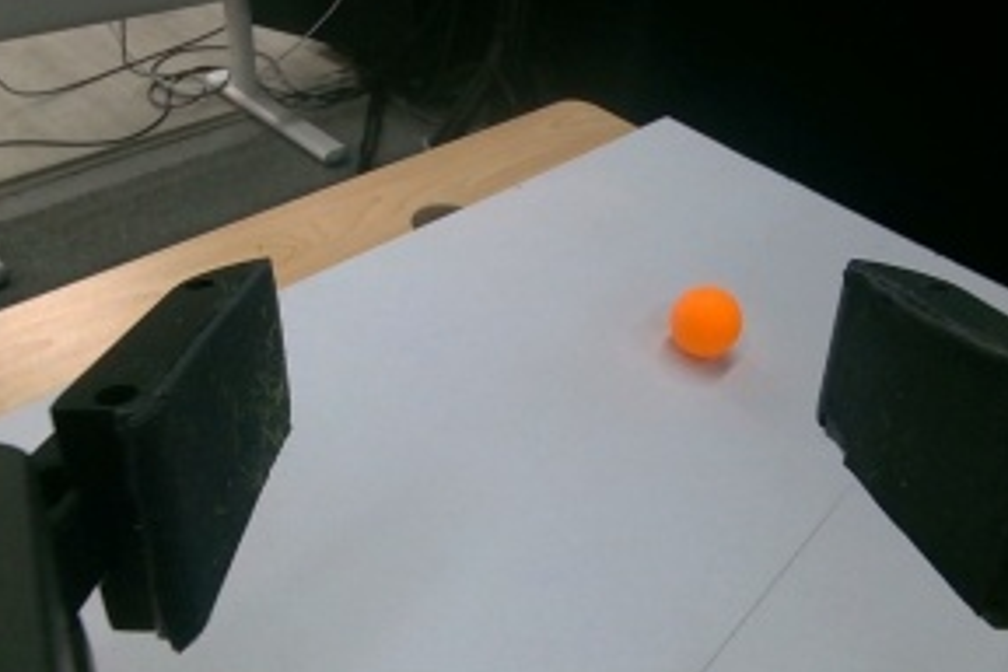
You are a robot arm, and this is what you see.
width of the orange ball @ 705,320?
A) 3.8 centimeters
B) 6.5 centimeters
A
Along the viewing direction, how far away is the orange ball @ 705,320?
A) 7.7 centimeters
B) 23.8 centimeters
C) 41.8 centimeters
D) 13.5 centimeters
C
